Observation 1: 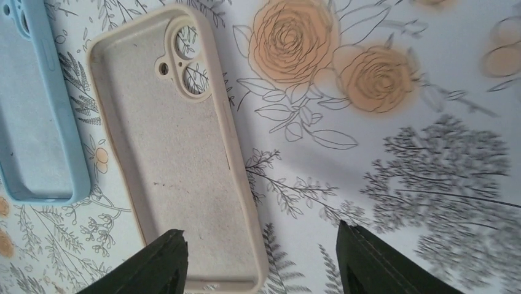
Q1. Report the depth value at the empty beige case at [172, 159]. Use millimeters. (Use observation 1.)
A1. 153 millimetres

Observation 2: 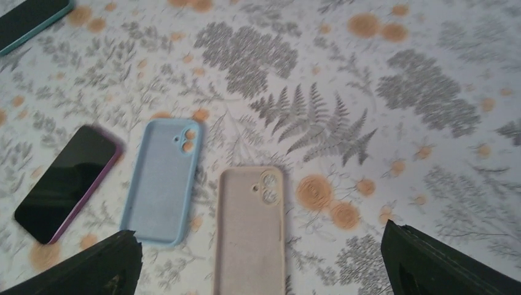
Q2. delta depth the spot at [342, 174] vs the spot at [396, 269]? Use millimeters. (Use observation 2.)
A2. 208 millimetres

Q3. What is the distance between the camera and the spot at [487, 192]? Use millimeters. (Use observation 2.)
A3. 278 millimetres

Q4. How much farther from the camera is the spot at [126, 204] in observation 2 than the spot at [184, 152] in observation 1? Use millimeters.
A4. 164 millimetres

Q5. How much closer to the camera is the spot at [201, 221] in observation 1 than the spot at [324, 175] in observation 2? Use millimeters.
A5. 147 millimetres

